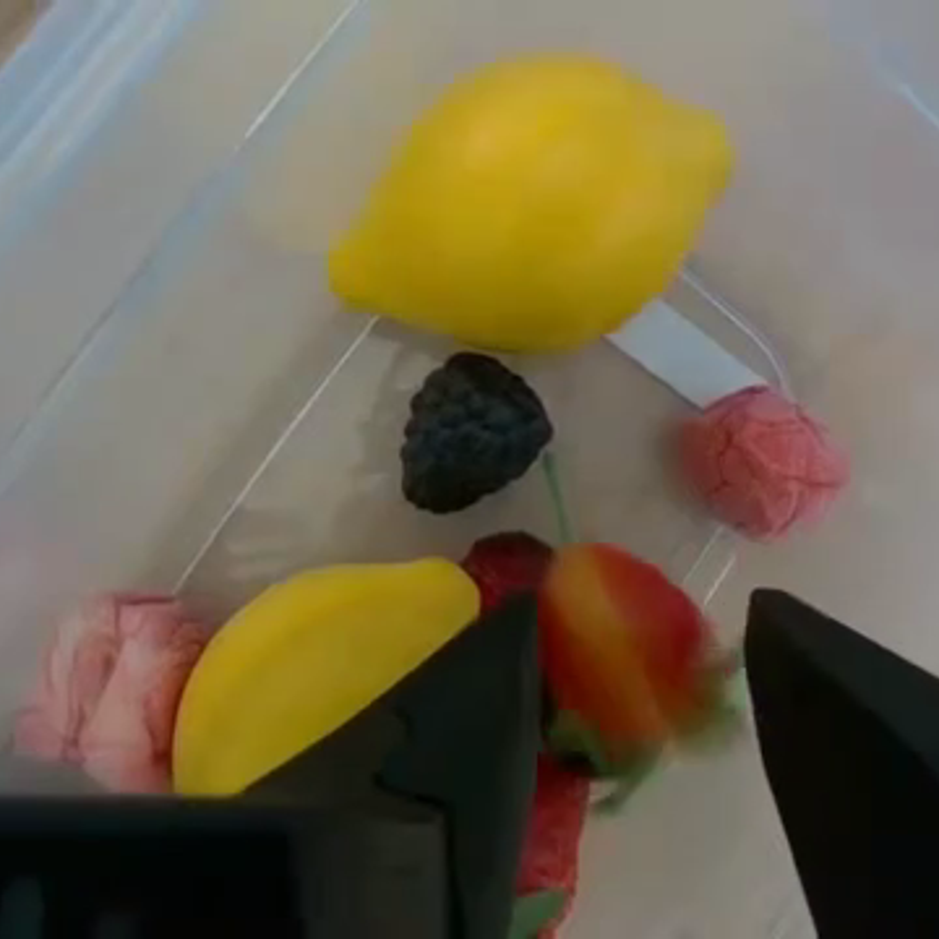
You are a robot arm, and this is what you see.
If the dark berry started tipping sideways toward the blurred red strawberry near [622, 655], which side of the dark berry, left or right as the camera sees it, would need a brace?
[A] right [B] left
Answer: A
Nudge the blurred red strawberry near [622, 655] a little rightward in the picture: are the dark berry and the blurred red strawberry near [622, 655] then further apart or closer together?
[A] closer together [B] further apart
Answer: B
